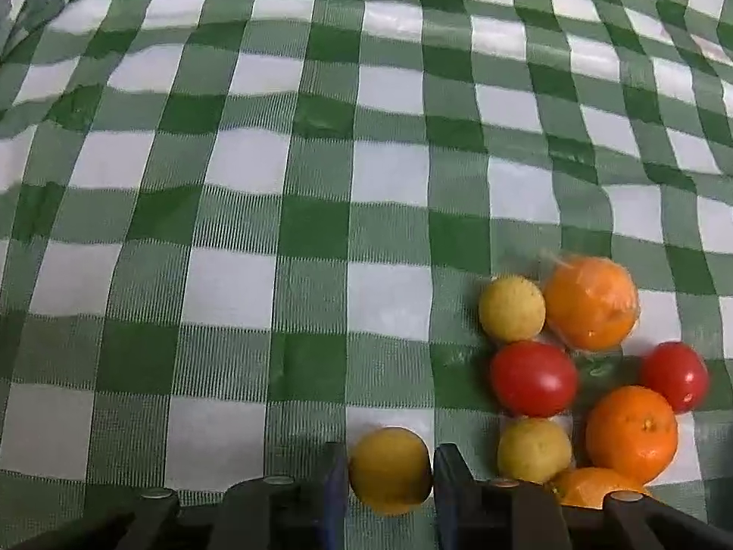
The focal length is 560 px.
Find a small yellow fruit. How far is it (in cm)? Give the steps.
Pixel: (391, 470)
Edges: (390, 427), (390, 516)
Apparent size = 516 - 427 = 89 px
Actual size ≈ 2.4 cm
Distance from the camera = focal length × actual size / apparent size = 560 × 2.4 / 89 = 15.1 cm
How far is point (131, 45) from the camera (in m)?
0.243
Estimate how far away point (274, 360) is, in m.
0.194
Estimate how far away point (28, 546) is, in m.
0.066
